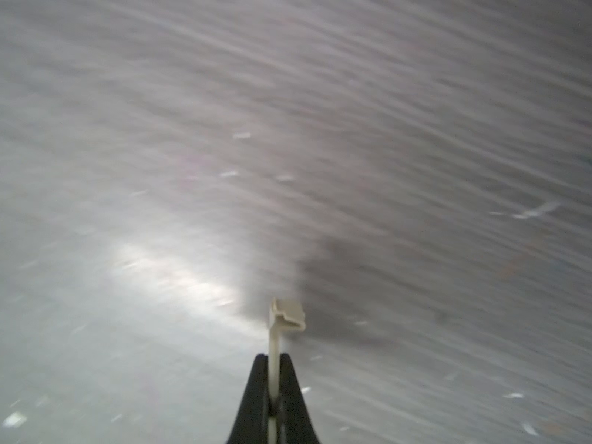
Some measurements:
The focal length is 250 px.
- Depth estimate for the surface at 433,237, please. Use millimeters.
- 100 millimeters
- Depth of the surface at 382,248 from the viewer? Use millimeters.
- 101 millimeters
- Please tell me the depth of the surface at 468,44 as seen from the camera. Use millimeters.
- 86 millimeters
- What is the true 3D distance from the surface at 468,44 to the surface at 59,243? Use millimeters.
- 177 millimeters
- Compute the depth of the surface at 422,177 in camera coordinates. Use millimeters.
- 95 millimeters
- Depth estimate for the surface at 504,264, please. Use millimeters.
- 101 millimeters
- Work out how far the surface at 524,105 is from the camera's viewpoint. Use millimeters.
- 90 millimeters
